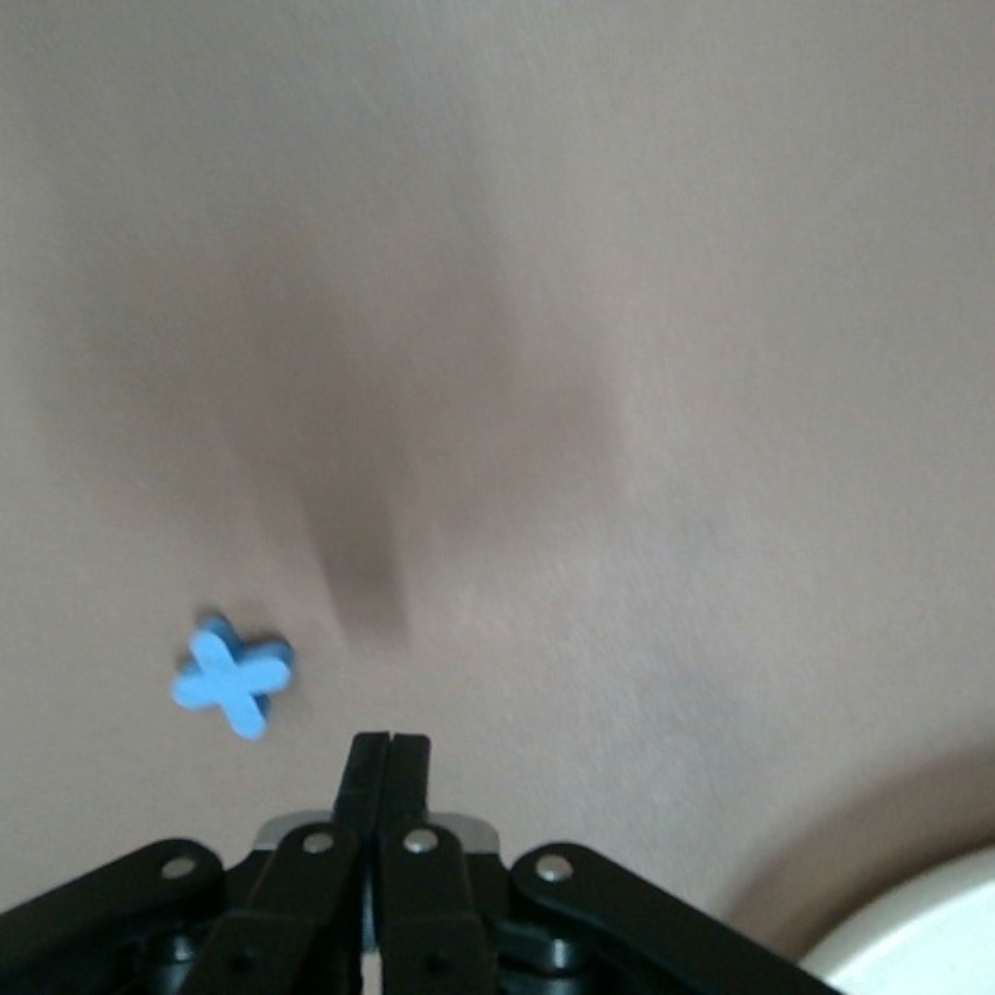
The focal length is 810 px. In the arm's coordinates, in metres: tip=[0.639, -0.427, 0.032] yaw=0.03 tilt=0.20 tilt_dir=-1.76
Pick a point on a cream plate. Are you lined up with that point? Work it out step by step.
Cream plate: pixel (993, 921)
Spot straight below the gripper: (405, 709)
Error right in the image ≈ 0.146 m
Error up in the image ≈ -0.052 m
Image right, in the arm's axes = (cos(yaw), sin(yaw)) = (cos(0.03), sin(0.03)) = (1.000, 0.030)
Image up, in the arm's axes = (-sin(yaw), cos(yaw)) = (-0.030, 1.000)
Move = error right × image right + error up × image up = 0.146 × (1.000, 0.030) + (-0.052) × (-0.030, 1.000) = (0.148, -0.048) m
Target = tip + move = (0.639, -0.427) + (0.148, -0.048) = (0.787, -0.475) m
Distance to move = √(0.148² + (-0.048)²) = 0.156 m
Lined up (within 0.02 m)? 0.156 ≥ 0.02, so no
